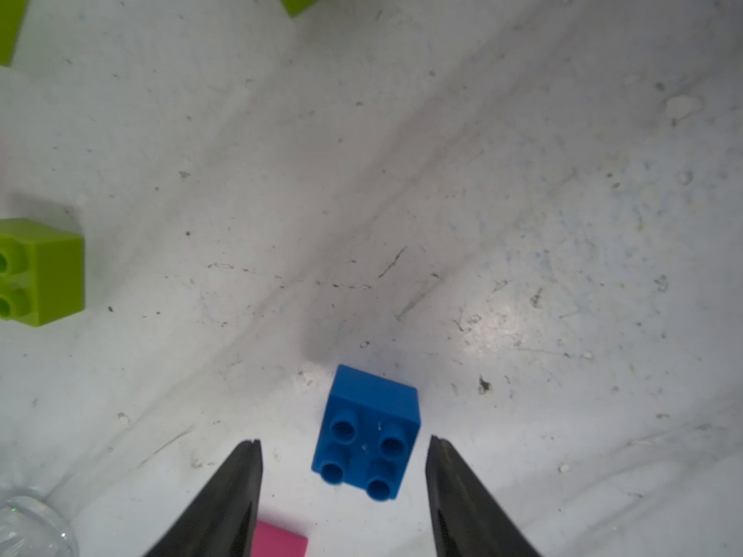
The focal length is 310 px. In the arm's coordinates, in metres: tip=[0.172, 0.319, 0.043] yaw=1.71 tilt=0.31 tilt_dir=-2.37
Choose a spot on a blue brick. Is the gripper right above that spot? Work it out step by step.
Blue brick: at (370, 420)
Where the gripper would land: (351, 435)
Error right in the image ≈ 0.006 m
Error up in the image ≈ 0.003 m
Image right, in the arm's axes = (cos(yaw), sin(yaw)) = (cos(1.71), sin(1.71)) = (-0.139, 0.990)
Image up, in the arm's axes = (-sin(yaw), cos(yaw)) = (-0.990, -0.139)
Move = error right * image right + error up * image up = 0.006 * (-0.139, 0.990) + 0.003 * (-0.990, -0.139) = (-0.004, 0.006) m
Target = tip + move = (0.172, 0.319) + (-0.004, 0.006) = (0.168, 0.325) m
Distance to move = sqrt((-0.004)^2 + 0.006^2) = 0.007 m
Lined up (within 0.02 m)? 0.007 < 0.02, so yes
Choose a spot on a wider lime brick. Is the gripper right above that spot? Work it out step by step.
Wider lime brick: at (20, 258)
Where the gripper would land: (351, 435)
Error right in the image ≈ -0.122 m
Error up in the image ≈ 0.051 m
Image right, in the arm's axes = (cos(yaw), sin(yaw)) = (cos(1.71), sin(1.71)) = (-0.139, 0.990)
Image up, in the arm's axes = (-sin(yaw), cos(yaw)) = (-0.990, -0.139)
Move = error right * image right + error up * image up = -0.122 * (-0.139, 0.990) + 0.051 * (-0.990, -0.139) = (-0.034, -0.128) m
Target = tip + move = (0.172, 0.319) + (-0.034, -0.128) = (0.138, 0.191) m
Distance to move = sqrt((-0.034)^2 + (-0.128)^2) = 0.132 m
Lined up (within 0.02 m)? 0.132 >= 0.02, so no
